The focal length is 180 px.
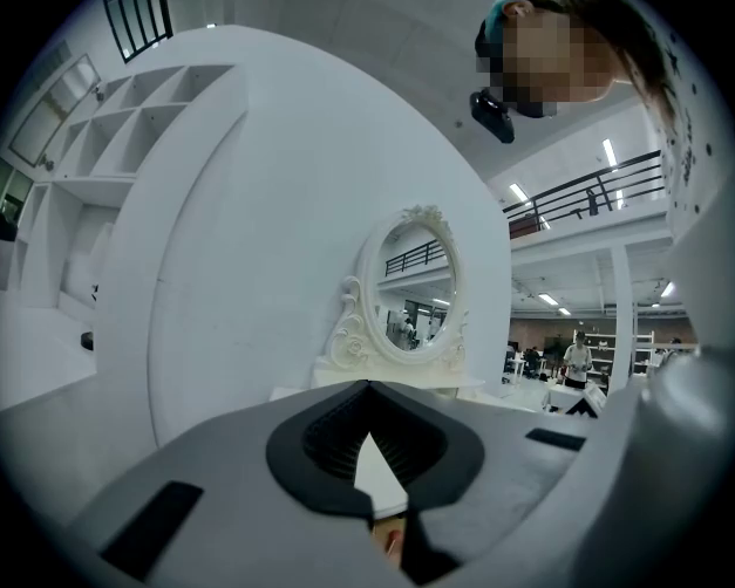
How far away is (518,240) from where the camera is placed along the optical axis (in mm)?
2596

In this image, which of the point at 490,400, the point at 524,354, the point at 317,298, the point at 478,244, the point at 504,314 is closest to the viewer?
the point at 317,298

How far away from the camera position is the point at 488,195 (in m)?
1.115

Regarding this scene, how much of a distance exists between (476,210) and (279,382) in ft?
4.642

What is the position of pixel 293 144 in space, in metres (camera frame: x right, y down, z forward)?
(-0.318, -0.644, 0.601)

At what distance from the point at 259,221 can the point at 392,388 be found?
678 mm

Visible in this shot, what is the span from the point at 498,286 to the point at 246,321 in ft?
4.522

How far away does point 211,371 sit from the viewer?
45.9 centimetres

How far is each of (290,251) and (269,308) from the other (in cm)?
21.0

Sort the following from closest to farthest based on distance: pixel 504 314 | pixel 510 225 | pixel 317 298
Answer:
1. pixel 317 298
2. pixel 504 314
3. pixel 510 225

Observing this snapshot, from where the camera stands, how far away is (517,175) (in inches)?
125.79

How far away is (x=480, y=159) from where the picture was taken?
3.385 meters

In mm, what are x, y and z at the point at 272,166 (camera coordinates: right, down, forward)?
(-376, -505, 569)

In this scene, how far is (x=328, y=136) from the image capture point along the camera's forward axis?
657 mm

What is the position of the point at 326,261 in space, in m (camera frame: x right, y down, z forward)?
(-0.148, -0.117, 0.628)

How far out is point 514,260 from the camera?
9.200 feet

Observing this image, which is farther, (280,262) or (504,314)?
(504,314)

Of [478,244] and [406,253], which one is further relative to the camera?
[478,244]

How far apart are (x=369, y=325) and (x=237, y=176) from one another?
0.764 meters

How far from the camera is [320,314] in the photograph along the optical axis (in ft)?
2.001

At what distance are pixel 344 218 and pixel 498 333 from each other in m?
1.153

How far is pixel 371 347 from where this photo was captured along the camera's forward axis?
622 millimetres

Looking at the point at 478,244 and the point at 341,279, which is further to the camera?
the point at 478,244
